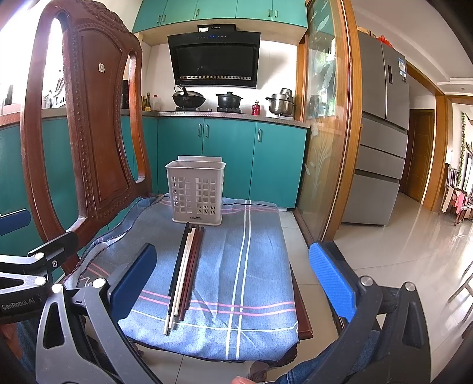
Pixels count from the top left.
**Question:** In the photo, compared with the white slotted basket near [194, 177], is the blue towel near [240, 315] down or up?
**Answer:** Down

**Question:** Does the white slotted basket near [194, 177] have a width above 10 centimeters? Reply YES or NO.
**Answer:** YES

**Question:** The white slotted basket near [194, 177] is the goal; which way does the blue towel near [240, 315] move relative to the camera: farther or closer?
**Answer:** Farther

